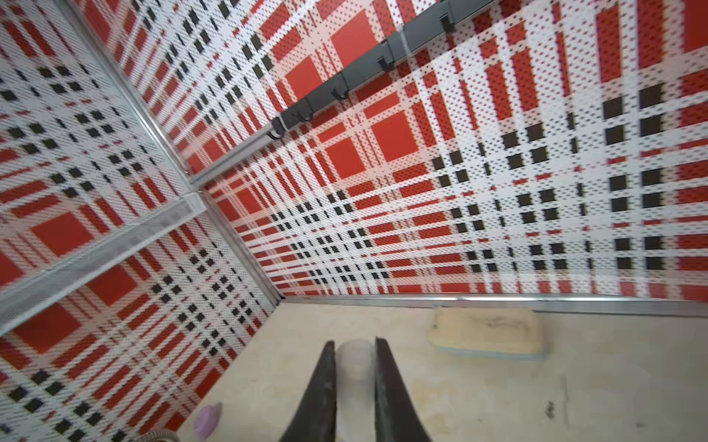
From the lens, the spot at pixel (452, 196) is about 46.1 cm away.
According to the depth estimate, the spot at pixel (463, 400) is 36.8 cm from the camera.
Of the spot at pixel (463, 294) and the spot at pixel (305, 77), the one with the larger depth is the spot at pixel (463, 294).
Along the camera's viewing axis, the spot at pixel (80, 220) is 56.8 cm out.
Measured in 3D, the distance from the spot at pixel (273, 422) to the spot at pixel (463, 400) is 36.3 cm.
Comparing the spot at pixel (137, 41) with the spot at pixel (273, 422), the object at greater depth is the spot at pixel (137, 41).
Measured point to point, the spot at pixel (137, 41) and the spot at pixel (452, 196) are 78.5 cm apart.
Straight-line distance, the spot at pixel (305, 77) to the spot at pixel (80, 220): 60.9 cm.
